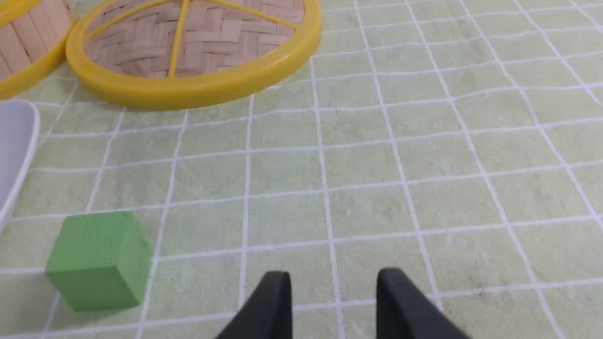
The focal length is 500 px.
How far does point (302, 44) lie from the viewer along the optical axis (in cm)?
39.8

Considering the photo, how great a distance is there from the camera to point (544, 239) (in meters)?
0.254

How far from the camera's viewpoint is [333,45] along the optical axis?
41.9 centimetres

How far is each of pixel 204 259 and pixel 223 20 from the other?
0.718ft

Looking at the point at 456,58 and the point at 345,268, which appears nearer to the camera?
the point at 345,268

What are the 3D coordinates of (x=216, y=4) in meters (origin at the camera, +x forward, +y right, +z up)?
(0.418, -0.070, 0.136)

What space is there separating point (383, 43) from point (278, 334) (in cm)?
35.5

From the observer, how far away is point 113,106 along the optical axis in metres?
0.385

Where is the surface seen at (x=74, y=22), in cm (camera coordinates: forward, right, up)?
(46.3, -20.6, 13.3)

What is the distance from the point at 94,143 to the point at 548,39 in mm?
350

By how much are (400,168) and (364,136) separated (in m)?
0.038

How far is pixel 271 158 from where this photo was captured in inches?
12.70

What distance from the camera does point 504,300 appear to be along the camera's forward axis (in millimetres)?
231

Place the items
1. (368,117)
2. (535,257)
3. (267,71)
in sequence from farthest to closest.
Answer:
(267,71)
(368,117)
(535,257)

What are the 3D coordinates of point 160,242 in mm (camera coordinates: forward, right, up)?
(279, -78, -41)

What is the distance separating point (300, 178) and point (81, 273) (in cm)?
13.2

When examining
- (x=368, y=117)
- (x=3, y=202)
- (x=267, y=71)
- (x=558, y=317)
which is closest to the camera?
(x=558, y=317)

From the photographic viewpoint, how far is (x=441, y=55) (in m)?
0.391

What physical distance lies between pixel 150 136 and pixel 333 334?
199 mm

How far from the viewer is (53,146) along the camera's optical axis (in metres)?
0.355

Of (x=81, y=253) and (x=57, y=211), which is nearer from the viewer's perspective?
(x=81, y=253)

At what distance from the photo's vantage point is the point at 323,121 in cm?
34.6

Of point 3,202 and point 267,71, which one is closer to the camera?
point 3,202
